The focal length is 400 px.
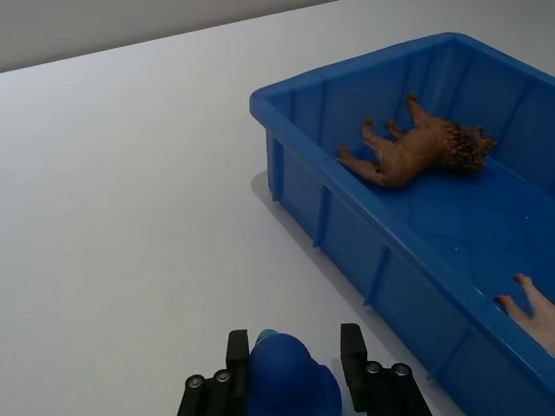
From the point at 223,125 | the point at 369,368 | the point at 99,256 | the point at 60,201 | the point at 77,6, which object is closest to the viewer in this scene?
the point at 369,368

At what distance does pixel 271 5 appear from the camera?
19.24 inches

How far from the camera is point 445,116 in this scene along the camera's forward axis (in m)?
0.317

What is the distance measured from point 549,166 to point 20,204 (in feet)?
1.133

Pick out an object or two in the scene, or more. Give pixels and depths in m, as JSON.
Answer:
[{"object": "blue toy", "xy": [284, 386], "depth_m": 0.148}]

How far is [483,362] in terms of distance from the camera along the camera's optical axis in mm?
146

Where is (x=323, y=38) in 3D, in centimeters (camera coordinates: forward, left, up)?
(44.3, -5.1, 18.8)

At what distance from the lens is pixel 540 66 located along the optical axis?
413mm

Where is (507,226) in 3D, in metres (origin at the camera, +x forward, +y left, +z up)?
(0.252, -0.144, -0.012)

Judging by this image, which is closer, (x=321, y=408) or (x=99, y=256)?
(x=321, y=408)

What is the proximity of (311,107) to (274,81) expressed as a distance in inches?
5.72

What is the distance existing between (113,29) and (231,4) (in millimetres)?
136

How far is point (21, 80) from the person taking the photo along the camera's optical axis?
0.367 m

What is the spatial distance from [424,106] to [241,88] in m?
0.160

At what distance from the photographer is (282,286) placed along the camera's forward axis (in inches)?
8.81

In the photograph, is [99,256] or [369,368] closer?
[369,368]

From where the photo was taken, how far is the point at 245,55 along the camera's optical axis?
41.0 centimetres

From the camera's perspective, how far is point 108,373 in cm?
18.7
